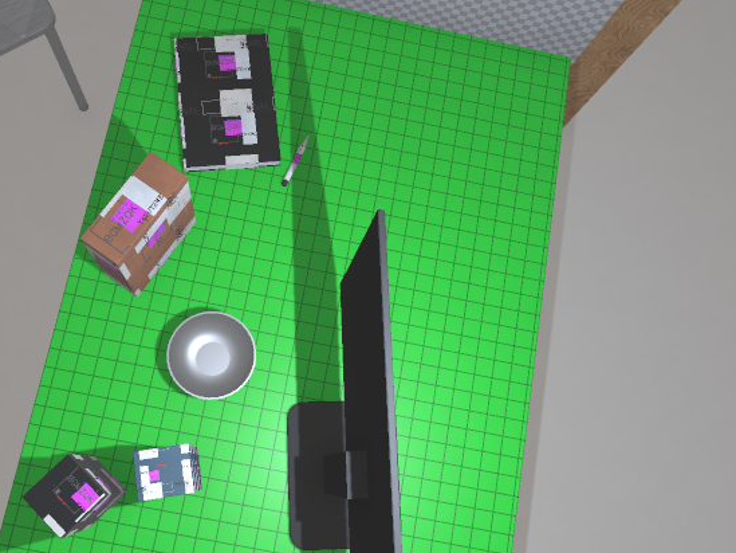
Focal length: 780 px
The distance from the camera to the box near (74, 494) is 95 centimeters.
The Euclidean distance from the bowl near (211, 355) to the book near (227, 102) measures 42 centimeters.
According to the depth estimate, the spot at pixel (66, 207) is 217 centimeters from the camera.
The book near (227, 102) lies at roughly 129 centimeters from the camera.
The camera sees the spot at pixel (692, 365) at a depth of 234 centimeters.
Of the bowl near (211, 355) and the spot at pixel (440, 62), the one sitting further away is the spot at pixel (440, 62).
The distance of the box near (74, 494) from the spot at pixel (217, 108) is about 65 centimeters.
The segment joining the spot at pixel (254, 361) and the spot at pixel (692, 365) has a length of 162 centimeters.
